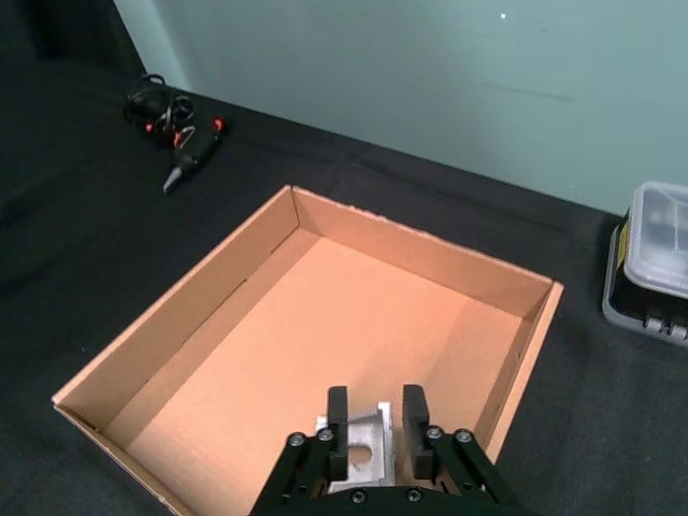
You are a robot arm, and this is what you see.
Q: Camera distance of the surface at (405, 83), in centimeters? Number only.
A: 66.7
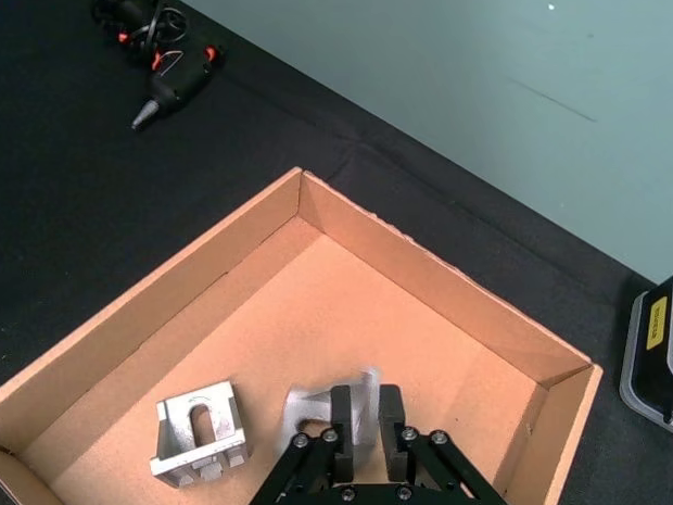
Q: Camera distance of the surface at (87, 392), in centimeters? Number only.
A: 20.2
